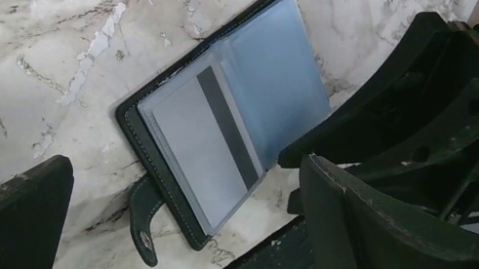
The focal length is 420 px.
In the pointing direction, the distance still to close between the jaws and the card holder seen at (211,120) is 3 inches.
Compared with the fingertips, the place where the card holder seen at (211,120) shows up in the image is higher.
